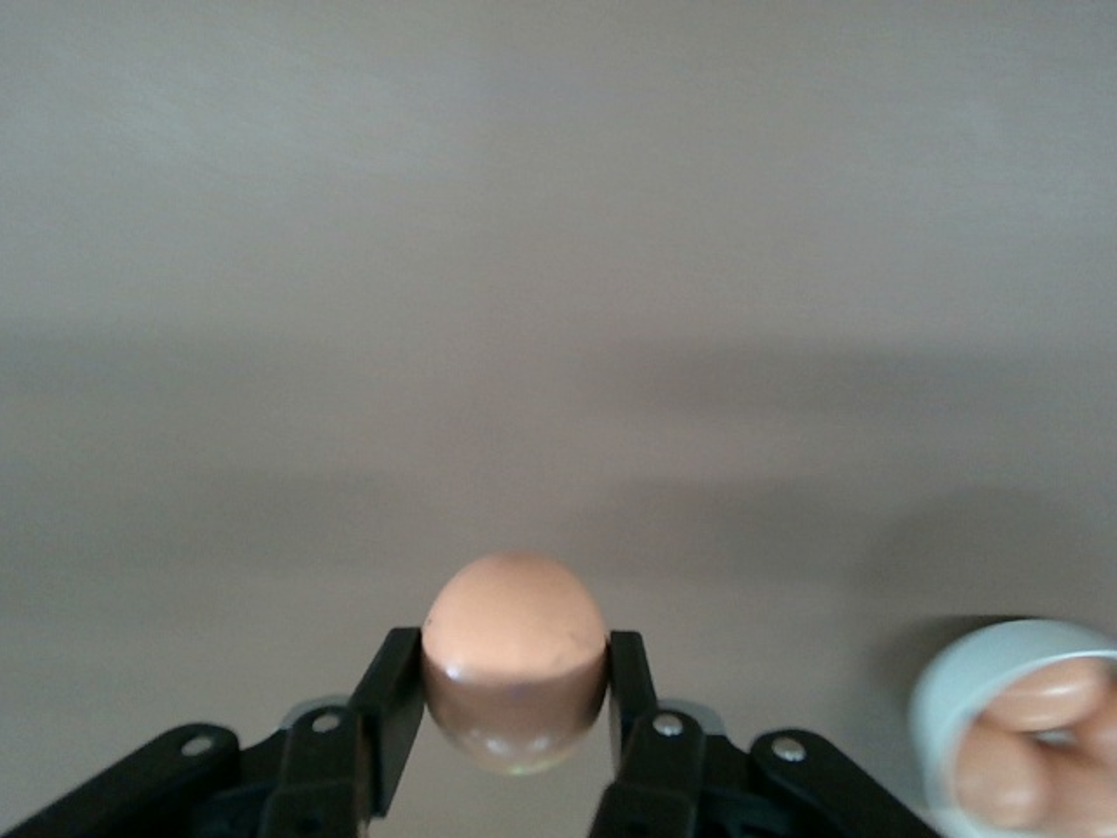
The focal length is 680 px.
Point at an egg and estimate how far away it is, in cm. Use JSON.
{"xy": [517, 653], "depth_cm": 14.9}
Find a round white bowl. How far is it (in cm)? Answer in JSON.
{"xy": [1021, 725], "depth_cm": 30.7}
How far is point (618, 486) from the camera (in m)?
0.32
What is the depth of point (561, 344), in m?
0.30
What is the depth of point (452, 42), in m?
0.27
